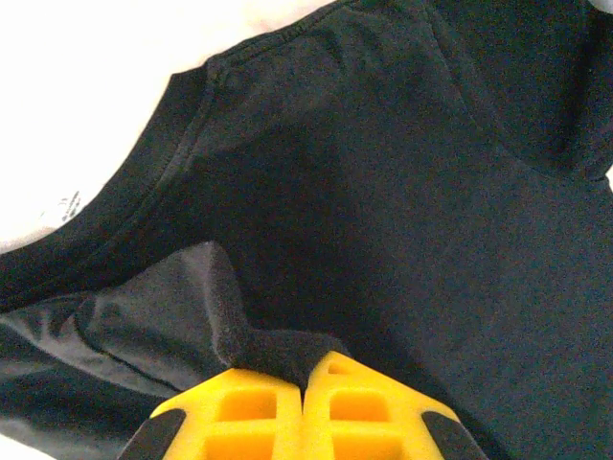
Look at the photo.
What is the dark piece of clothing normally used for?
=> Wearing on the body
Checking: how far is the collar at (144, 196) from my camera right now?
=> 198 mm.
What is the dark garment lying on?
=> A white surface
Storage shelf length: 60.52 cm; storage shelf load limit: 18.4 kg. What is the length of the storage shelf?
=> 60.52 cm
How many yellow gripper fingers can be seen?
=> Two
